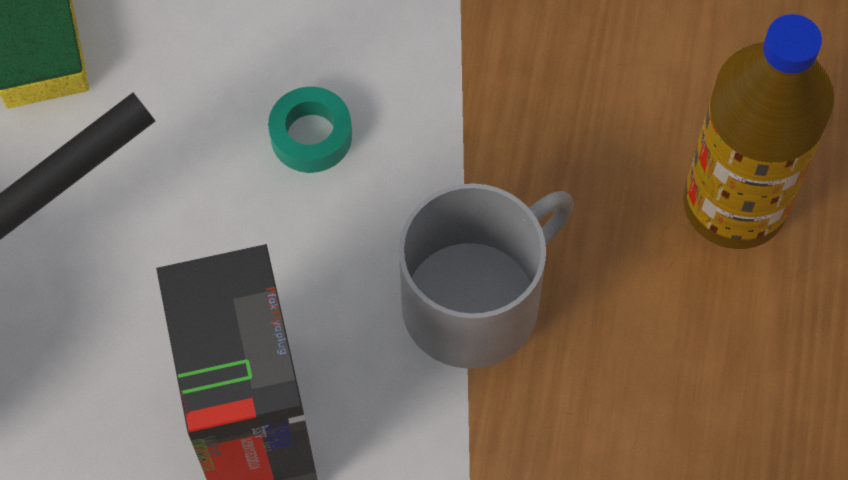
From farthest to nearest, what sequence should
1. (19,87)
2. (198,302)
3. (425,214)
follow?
(19,87), (425,214), (198,302)

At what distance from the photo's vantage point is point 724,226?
112.9 cm

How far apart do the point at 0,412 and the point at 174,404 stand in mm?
108

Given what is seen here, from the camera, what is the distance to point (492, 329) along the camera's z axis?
1064 mm

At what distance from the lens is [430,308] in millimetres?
1050

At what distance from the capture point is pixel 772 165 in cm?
104.4

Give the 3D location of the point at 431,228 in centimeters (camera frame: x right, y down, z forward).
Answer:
(0.5, -0.7, 111.1)

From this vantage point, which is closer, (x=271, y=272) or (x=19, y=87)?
(x=271, y=272)

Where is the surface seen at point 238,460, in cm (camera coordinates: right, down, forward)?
(-10.4, 12.4, 100.6)

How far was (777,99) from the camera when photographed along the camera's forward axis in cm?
100.2

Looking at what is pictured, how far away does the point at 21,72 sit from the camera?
3.846 feet

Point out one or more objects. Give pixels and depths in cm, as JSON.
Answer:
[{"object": "bottle", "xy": [759, 136], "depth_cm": 101.9}, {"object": "box", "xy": [236, 367], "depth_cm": 95.9}]

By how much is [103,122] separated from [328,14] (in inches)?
8.93

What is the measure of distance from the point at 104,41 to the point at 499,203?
12.41 inches

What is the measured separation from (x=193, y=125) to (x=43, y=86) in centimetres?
10.1

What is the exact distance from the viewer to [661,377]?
1.119m

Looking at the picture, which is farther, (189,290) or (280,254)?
(280,254)

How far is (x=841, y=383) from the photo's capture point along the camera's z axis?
111.6cm
